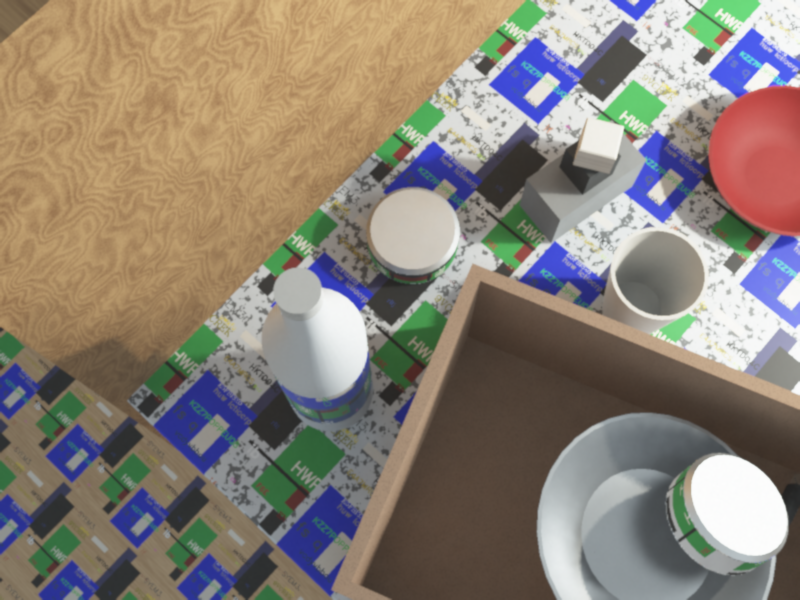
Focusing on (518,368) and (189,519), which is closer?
(518,368)

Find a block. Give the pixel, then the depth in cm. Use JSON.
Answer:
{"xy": [566, 201], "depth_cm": 91.4}

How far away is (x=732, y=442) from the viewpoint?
901 millimetres

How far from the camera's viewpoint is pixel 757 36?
1.030 meters

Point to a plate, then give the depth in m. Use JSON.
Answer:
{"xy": [627, 516], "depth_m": 0.799}

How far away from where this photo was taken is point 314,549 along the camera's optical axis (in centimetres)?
88.9

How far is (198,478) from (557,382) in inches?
42.04

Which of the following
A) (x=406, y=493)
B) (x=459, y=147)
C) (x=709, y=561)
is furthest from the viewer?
(x=459, y=147)

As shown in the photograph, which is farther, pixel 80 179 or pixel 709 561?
pixel 709 561

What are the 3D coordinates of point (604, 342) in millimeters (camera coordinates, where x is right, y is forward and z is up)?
(157, 793, -33)

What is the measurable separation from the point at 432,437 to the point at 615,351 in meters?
0.196

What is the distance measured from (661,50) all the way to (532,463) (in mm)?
434

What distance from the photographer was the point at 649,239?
2.863ft

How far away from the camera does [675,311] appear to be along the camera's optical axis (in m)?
0.894

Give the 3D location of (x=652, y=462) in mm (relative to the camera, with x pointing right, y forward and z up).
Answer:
(199, 813, -128)

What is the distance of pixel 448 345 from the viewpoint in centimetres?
76.5

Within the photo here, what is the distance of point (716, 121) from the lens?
3.292 feet

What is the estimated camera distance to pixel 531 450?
0.910 meters

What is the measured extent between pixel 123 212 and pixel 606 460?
1.340 feet
